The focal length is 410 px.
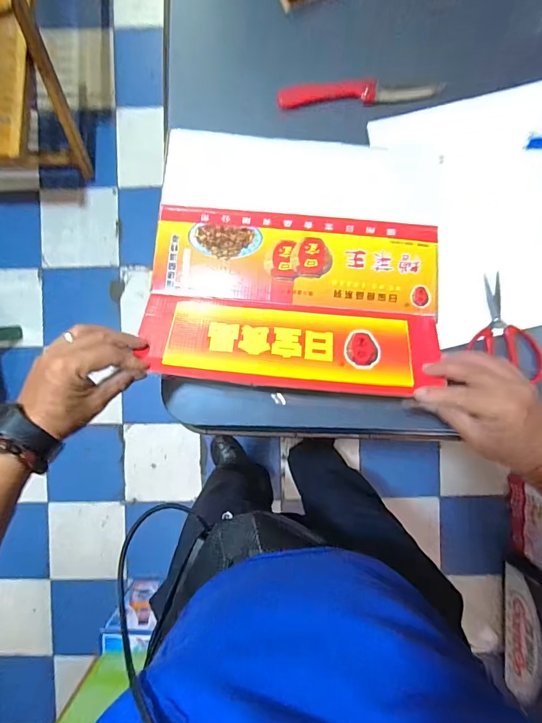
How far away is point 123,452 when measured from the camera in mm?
1266

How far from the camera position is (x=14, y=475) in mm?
338

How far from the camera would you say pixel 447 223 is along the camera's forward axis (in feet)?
1.67

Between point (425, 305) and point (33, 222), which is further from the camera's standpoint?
point (33, 222)

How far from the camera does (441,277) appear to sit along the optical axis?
20.05 inches

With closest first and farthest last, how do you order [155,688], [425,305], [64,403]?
[155,688]
[64,403]
[425,305]

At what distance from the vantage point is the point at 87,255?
1.28 m

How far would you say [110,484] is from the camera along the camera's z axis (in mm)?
1273

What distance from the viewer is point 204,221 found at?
48.3 cm

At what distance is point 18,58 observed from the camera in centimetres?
93.0

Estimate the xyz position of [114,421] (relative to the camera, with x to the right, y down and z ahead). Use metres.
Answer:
(-0.483, 0.186, 1.257)

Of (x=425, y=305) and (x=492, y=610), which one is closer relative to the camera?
(x=425, y=305)

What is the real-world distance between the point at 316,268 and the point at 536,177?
1.022ft

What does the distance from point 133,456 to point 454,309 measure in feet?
3.52

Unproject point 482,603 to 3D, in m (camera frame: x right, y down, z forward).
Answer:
(0.678, 0.773, 1.304)

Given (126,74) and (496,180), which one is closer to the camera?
(496,180)

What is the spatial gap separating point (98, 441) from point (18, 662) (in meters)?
0.81

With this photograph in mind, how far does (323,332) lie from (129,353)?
0.21 meters

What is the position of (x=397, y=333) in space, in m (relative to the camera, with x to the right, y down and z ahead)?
(0.144, -0.032, 0.463)

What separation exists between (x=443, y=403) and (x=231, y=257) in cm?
28.0

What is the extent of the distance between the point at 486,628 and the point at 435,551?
0.30 m

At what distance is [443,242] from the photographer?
0.51 m

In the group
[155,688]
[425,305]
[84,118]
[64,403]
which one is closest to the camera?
[155,688]
